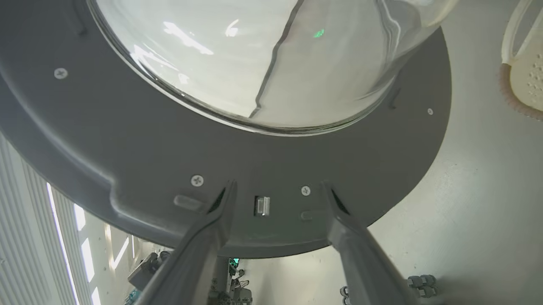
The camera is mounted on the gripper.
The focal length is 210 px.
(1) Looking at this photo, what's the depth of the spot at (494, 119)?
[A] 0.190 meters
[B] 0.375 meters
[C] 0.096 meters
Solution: B
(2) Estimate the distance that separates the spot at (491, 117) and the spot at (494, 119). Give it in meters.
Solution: 0.006 meters.
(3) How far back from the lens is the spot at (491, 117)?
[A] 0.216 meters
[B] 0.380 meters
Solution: B
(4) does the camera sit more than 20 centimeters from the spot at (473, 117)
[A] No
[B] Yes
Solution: B
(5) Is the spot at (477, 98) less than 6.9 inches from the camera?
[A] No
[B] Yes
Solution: A
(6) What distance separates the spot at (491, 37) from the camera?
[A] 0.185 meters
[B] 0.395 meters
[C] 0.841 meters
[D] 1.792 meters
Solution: B
